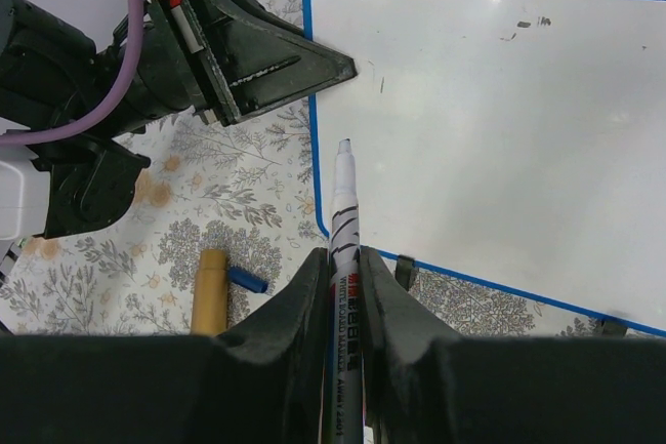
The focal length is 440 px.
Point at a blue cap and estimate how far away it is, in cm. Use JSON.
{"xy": [241, 277], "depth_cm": 42.9}
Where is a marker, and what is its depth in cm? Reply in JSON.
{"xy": [343, 382], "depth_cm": 10.7}
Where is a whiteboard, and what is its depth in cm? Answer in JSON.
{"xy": [551, 111], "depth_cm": 25.0}
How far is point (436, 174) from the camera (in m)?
0.306
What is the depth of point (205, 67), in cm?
27.6
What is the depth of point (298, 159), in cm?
45.4
